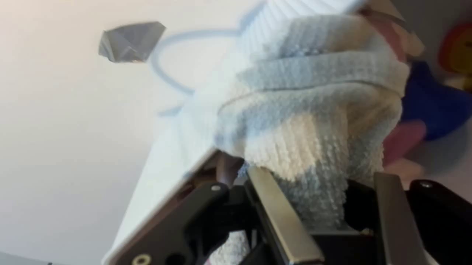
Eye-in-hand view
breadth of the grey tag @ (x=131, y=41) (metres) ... 0.040
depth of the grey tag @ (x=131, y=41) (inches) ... 11.3
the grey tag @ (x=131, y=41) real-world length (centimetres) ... 6.2
